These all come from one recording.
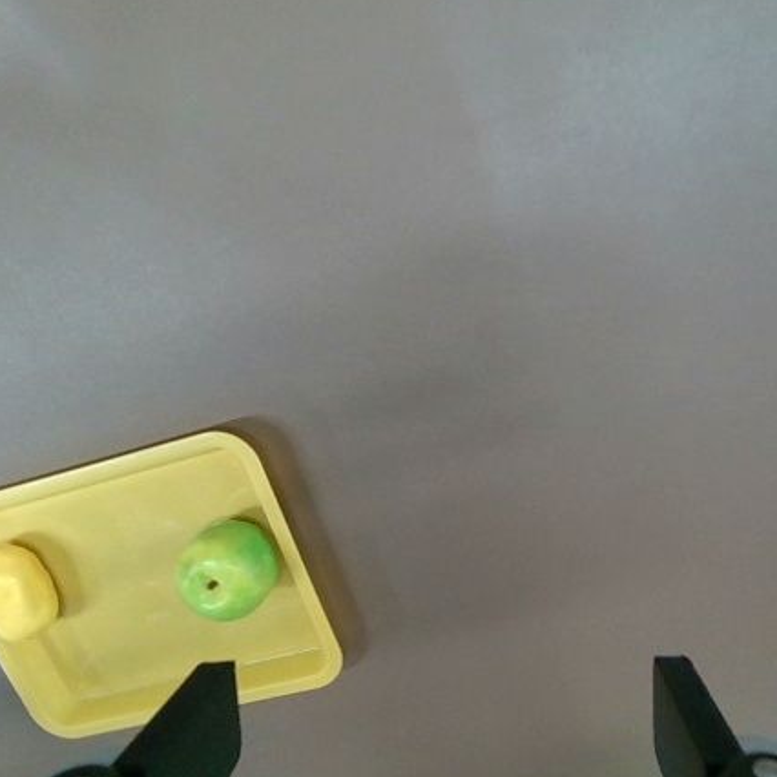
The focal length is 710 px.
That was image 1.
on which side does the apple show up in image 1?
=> left
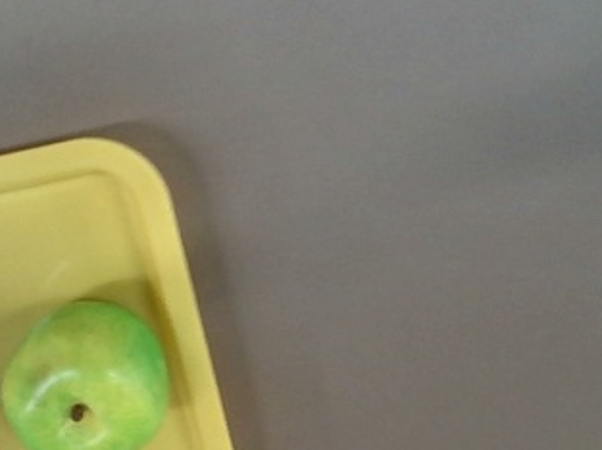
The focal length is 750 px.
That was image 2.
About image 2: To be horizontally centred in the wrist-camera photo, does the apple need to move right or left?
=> right
